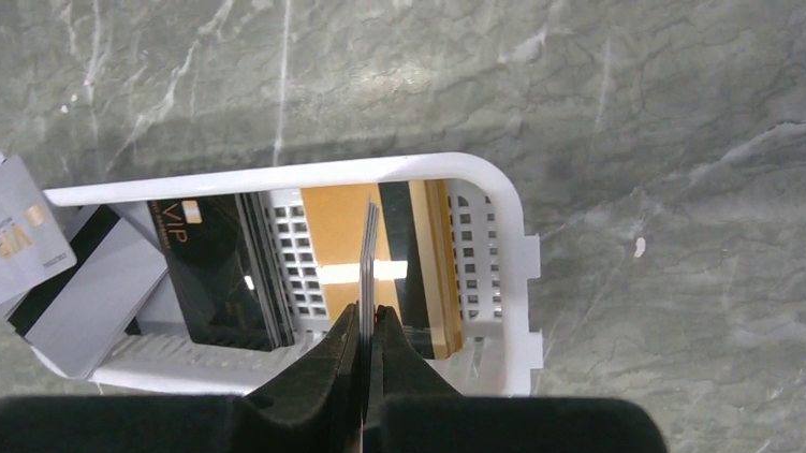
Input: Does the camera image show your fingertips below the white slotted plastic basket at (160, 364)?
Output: no
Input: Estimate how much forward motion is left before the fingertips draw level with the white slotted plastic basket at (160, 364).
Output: 3.1 centimetres
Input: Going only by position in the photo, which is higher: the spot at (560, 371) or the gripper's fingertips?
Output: the gripper's fingertips
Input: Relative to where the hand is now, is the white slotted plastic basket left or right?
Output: left
